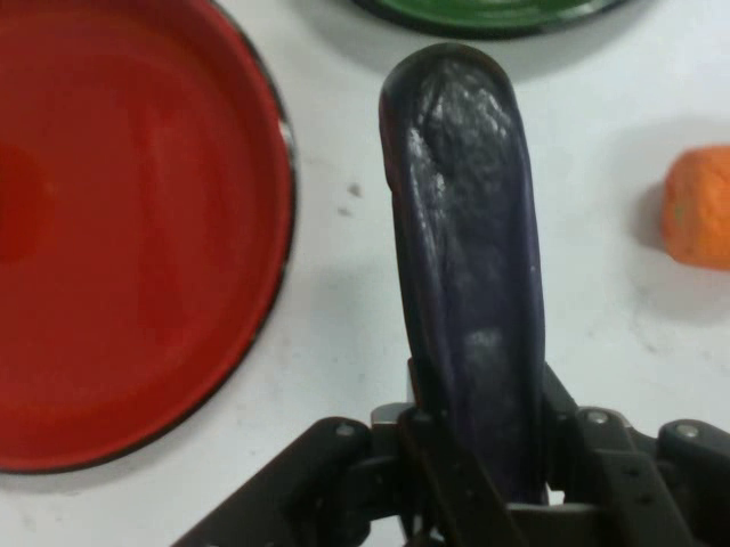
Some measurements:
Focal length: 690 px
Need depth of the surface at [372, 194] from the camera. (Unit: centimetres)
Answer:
33.6
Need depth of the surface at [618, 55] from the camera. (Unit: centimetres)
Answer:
32.8
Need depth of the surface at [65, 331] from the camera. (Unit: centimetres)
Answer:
34.4
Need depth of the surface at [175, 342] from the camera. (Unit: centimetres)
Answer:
33.7
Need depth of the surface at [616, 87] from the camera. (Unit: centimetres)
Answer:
32.7
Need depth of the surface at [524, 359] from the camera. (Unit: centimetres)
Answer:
15.6
